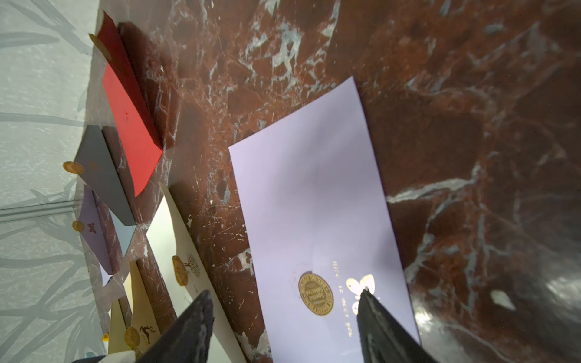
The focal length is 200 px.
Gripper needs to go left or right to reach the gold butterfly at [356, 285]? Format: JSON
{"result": "right"}
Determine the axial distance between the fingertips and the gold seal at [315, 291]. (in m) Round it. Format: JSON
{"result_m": 0.03}
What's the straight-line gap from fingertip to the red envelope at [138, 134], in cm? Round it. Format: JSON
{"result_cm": 31}
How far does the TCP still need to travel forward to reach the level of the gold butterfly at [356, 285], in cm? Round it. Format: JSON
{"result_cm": 2}
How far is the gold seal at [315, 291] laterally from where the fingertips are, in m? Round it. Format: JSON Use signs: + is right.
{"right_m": 0.02}
